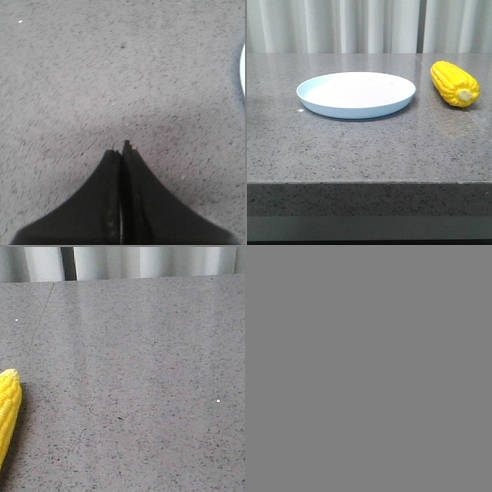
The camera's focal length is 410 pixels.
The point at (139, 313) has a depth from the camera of 24 inches.
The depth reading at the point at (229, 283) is 27 inches.
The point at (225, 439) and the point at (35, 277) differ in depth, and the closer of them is the point at (225, 439).
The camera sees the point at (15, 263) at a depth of 30 inches.
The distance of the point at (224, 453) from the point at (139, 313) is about 11 inches.
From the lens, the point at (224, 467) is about 15 inches away.
